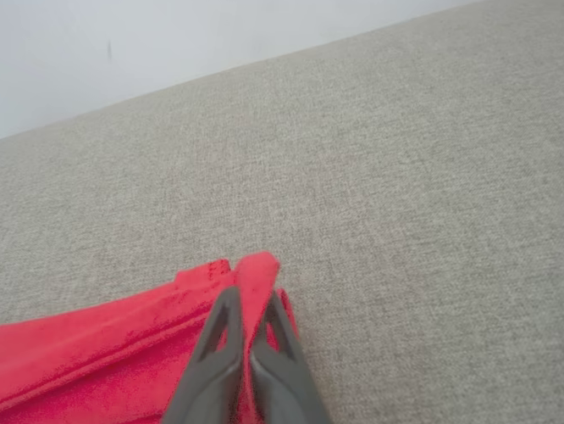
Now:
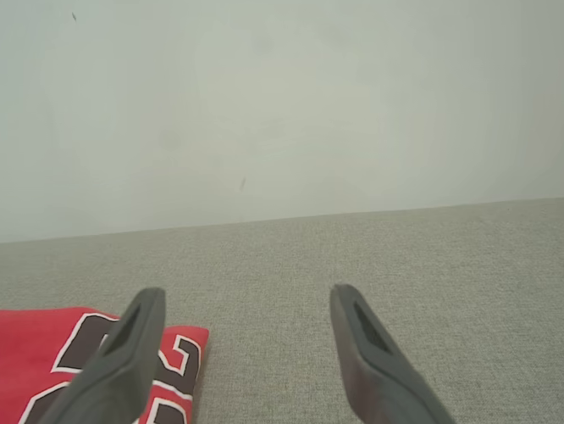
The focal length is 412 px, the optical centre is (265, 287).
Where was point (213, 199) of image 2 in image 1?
[74, 83]
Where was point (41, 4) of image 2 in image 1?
out of view
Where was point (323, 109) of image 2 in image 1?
out of view
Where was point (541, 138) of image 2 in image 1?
out of view
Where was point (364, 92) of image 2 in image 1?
out of view
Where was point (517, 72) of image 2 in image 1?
out of view
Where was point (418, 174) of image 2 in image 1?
out of view
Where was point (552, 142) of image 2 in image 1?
out of view
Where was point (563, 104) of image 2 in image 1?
out of view
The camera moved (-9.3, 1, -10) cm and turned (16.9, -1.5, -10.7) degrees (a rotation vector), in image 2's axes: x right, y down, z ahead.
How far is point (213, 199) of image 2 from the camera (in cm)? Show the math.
Same point in image 1: (74, 83)
Lens distortion: small
Corrected for the turn = (74, 83) rotated by (-16.9, 1.5, 10.7) degrees = (131, 193)
Disparity in x = 131 - 213 = -82 px
Pixels from centre = 131 - 265 = -134 px
Depth = (focal length * move right - pixels from centre * move ahead) / disparity = (412 * (-9.3) - (-134) * (-10)) / (-82) = (-3831.6 - 1340) / (-82) = -5171.6 / (-82) = 63.1 cm
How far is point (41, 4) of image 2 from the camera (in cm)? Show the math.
Same point in image 1: out of view, so can't triangulate
Depth ~ 52.0 cm
